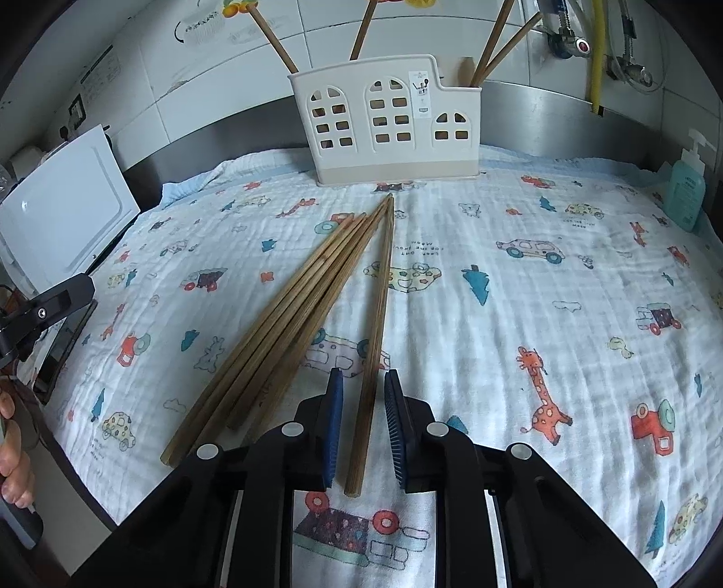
**Question:** Which is farther from the spot the photo was taken from, pixel (378, 341) or the cream utensil holder at (383, 117)?
**Answer:** the cream utensil holder at (383, 117)

**Question:** Which sits further from the lens, the cartoon-print cloth at (520, 294) or pixel (589, 361)?
**Answer:** the cartoon-print cloth at (520, 294)

**Question:** camera to pixel (127, 248) distance pls
In mm, please.
**Answer:** 337 millimeters

**Question:** Find the distance between the cream utensil holder at (383, 117) and the cartoon-print cloth at (520, 294). In mm, please.
**Answer:** 210 millimeters

**Question:** From this vantage point, how far off is pixel (163, 150) (mm)?
**Answer:** 392 millimeters

**Question:** Camera-to-pixel (375, 419) range (mm)?
**Answer:** 121 millimeters

**Question:** Pixel (567, 394) vs pixel (388, 295), which is nearer the lens?
**Answer:** pixel (567, 394)

